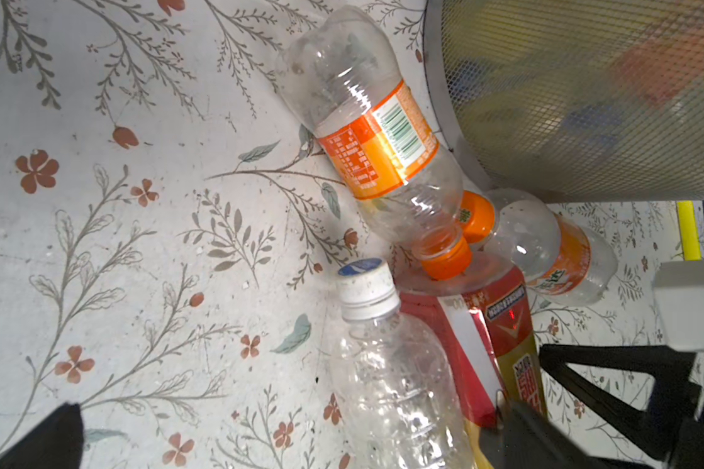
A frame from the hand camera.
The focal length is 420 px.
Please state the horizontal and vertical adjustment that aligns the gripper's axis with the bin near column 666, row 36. 18.4 cm right and 5.6 cm up
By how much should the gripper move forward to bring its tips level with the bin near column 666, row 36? roughly 15.0 cm
